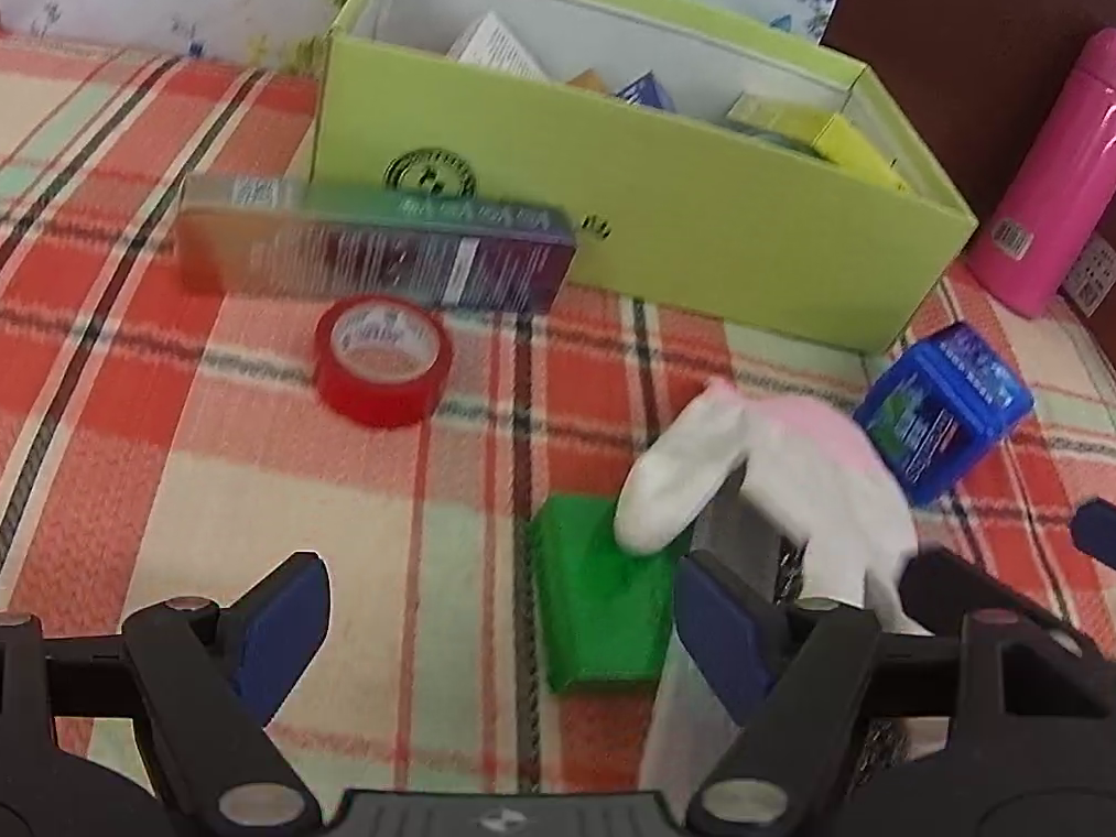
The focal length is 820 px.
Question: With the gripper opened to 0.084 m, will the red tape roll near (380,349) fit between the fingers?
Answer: Yes.

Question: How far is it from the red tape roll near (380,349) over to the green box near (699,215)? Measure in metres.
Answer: Around 0.139 m.

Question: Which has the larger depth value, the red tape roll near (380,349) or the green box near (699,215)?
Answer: The green box.

